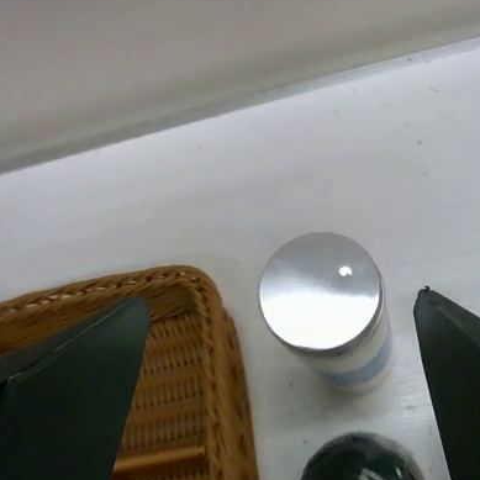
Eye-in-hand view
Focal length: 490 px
Relative to my fingertips, how far to the side is the brown wicker divided tray at (185, 473)?
Answer:
0.073 meters to the left
What's the approach distance from the fingertips to the brown wicker divided tray at (185, 473)?
Answer:
Roughly 0.013 meters
